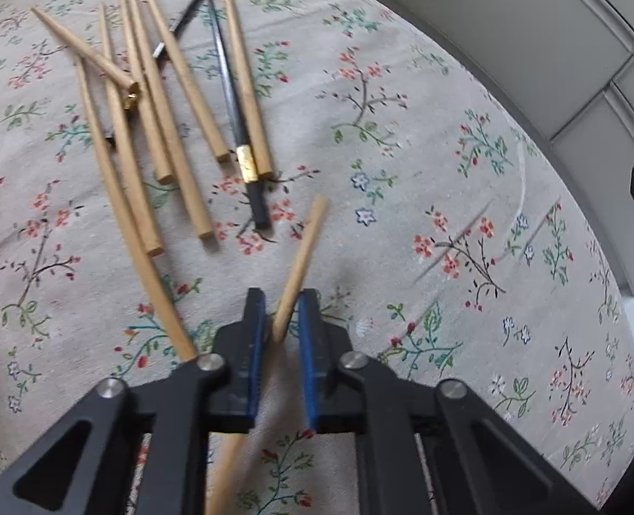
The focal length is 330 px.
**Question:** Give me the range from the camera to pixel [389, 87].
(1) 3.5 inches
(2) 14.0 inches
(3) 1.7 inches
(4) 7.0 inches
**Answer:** (4)

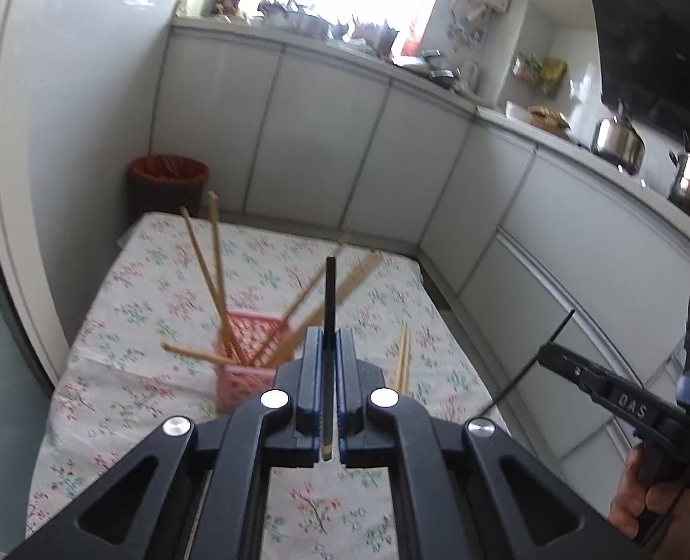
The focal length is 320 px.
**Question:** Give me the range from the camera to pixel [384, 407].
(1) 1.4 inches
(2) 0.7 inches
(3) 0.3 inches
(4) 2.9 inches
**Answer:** (4)

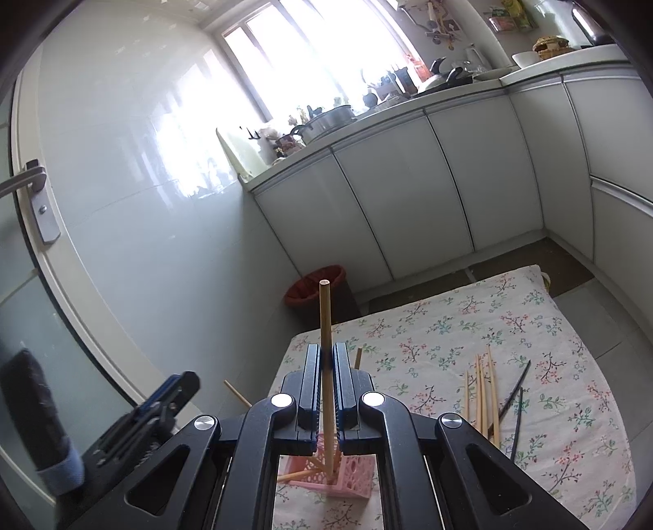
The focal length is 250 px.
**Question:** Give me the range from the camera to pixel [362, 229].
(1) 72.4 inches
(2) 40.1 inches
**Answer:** (2)

